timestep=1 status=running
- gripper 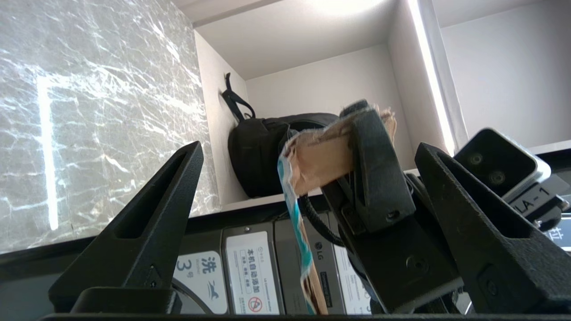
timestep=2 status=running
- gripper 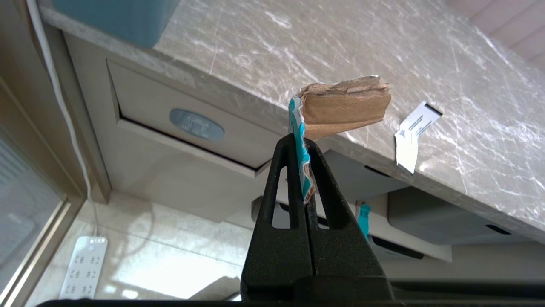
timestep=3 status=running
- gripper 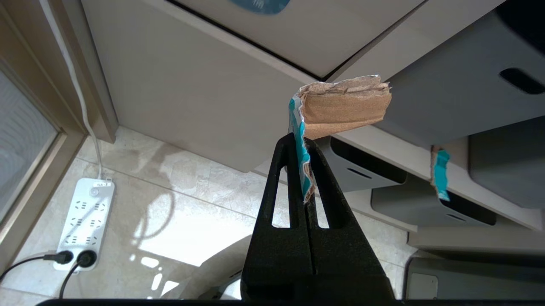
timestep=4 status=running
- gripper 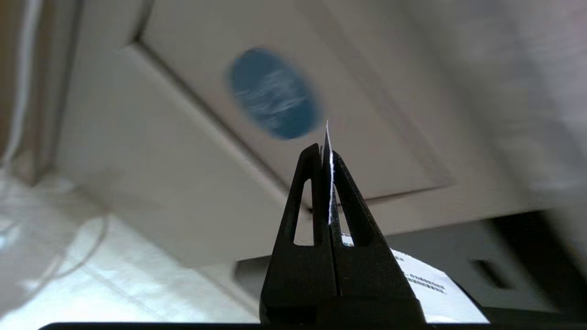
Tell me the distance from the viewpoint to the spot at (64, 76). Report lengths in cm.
38.9

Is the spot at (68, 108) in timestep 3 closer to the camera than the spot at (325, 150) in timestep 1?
No.

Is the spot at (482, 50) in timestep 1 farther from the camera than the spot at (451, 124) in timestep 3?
Yes.

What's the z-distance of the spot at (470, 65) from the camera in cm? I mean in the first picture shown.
96.3

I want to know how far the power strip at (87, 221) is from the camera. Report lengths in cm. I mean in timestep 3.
72.1

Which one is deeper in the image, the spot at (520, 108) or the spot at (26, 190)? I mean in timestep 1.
spot at (520, 108)

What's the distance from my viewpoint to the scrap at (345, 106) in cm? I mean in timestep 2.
13.1

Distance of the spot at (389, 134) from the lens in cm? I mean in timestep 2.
40.3

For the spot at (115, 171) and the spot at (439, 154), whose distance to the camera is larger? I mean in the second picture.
spot at (115, 171)

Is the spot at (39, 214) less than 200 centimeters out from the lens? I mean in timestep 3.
Yes.

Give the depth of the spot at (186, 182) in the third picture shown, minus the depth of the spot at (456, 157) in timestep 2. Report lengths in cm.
41.4

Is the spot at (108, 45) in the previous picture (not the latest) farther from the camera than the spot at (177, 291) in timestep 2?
No.

